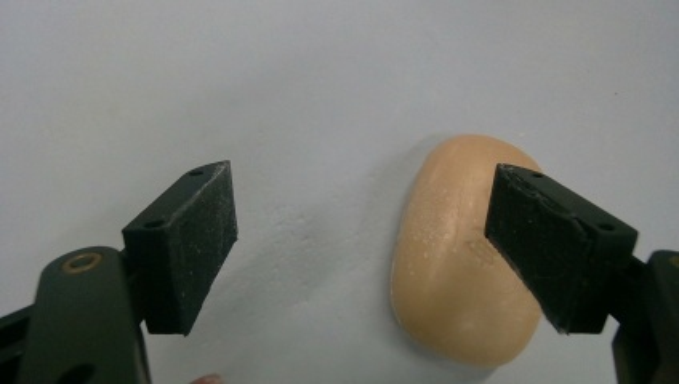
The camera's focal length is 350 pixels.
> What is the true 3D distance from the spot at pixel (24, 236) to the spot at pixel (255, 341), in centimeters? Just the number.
9.9
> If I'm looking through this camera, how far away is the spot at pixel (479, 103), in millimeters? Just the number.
183
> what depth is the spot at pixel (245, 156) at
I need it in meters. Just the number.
0.157
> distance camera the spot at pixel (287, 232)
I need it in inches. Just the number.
5.8
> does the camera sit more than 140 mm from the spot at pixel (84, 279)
No.
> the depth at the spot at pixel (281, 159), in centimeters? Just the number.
15.9
